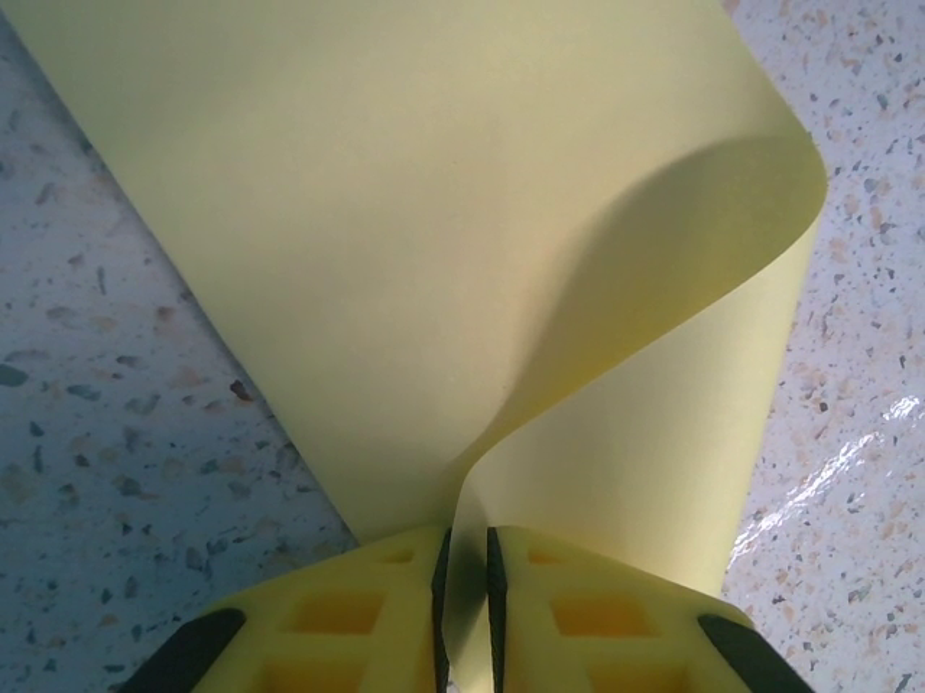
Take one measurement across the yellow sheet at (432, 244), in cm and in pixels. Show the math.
Real size ≈ 9.9 cm
Opposite edges: (247, 369), (739, 39)
Size in the image = sqrt((739 - 247)^2 + (369 - 39)^2) = 592 px
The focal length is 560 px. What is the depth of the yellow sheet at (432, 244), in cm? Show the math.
Depth = focal length * real size / size in the image = 560 * 9.9 / 592 = 9.4 cm
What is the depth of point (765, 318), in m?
0.103
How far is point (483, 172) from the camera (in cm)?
8.8
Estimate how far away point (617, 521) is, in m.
0.099
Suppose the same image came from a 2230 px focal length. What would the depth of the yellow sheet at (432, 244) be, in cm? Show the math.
Depth = focal length * real size / size in the image = 2230 * 9.9 / 592 = 37.3 cm
